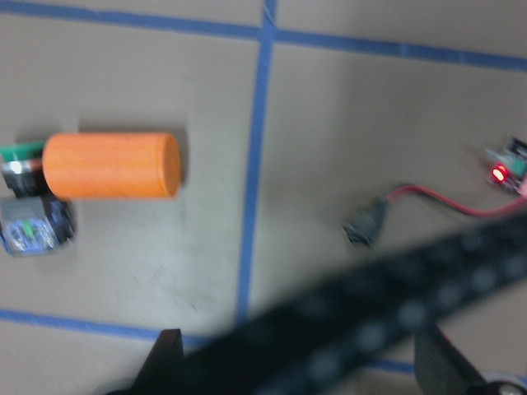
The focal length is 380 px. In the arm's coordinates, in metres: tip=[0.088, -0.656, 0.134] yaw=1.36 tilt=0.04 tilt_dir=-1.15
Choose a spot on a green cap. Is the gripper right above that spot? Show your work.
Green cap: at (26, 151)
Where the gripper would land: (287, 249)
Offset right in the picture ~ -0.194 m
Offset up in the picture ~ 0.078 m
Picture right, in the arm's axes = (cos(yaw), sin(yaw)) = (cos(1.36), sin(1.36)) = (0.209, 0.978)
Picture up, in the arm's axes = (-sin(yaw), cos(yaw)) = (-0.978, 0.209)
Move = offset right * picture right + offset up * picture up = -0.194 * (0.209, 0.978) + 0.078 * (-0.978, 0.209) = (-0.117, -0.173) m
Goal = tip + move = (0.088, -0.656) + (-0.117, -0.173) = (-0.029, -0.829) m
Distance to move = sqrt((-0.117)**2 + (-0.173)**2) = 0.209 m
Lined up (within 0.02 m)? 0.209 >= 0.02, so no
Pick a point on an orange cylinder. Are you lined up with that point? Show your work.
Orange cylinder: at (86, 164)
Where the gripper would land: (287, 249)
Offset right in the picture ~ -0.137 m
Offset up in the picture ~ 0.069 m
Picture right, in the arm's axes = (cos(yaw), sin(yaw)) = (cos(1.36), sin(1.36)) = (0.209, 0.978)
Picture up, in the arm's axes = (-sin(yaw), cos(yaw)) = (-0.978, 0.209)
Move = offset right * picture right + offset up * picture up = -0.137 * (0.209, 0.978) + 0.069 * (-0.978, 0.209) = (-0.096, -0.120) m
Goal = tip + move = (0.088, -0.656) + (-0.096, -0.120) = (-0.008, -0.776) m
Distance to move = sqrt((-0.096)**2 + (-0.120)**2) = 0.154 m
Lined up (within 0.02 m)? 0.154 >= 0.02, so no
